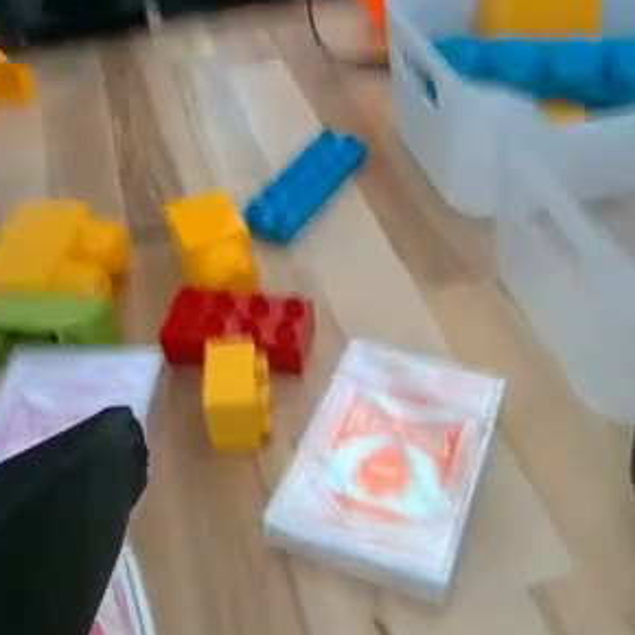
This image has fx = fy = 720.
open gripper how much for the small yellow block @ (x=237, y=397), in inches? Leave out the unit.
1.0
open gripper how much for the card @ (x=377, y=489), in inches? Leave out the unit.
2.5
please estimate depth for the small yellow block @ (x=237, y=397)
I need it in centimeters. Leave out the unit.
26.9
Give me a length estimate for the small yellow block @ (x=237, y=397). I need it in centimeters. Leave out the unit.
4.4
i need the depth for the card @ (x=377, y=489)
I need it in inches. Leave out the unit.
10.0
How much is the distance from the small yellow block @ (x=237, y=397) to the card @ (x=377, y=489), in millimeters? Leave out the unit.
62
